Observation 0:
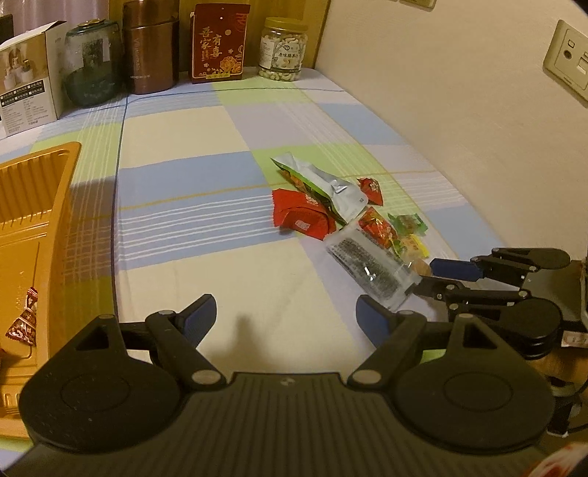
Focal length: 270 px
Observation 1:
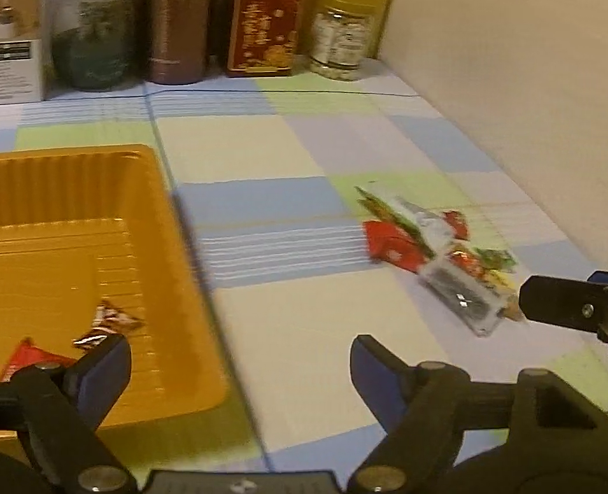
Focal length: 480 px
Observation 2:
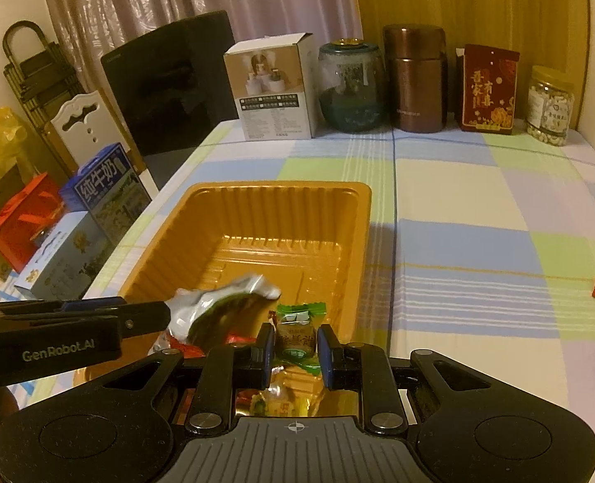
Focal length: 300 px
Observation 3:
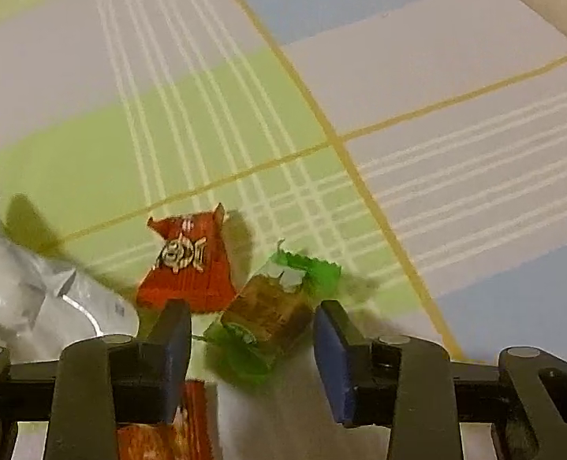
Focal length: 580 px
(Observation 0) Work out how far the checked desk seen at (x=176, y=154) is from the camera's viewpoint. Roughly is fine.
317 mm.

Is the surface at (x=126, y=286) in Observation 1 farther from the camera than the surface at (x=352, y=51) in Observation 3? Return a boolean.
True

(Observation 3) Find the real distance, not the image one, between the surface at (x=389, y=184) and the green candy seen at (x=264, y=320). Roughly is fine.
75 mm.

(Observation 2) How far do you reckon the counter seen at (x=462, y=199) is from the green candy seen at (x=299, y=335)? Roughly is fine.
327 mm.

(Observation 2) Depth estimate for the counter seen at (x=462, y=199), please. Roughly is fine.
362 mm.

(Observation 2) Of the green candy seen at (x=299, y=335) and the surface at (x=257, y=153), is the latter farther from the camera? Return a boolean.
True

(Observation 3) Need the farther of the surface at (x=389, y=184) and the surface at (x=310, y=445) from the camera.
The surface at (x=389, y=184).

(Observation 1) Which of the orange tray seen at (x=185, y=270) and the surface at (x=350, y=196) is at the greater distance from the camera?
The surface at (x=350, y=196).

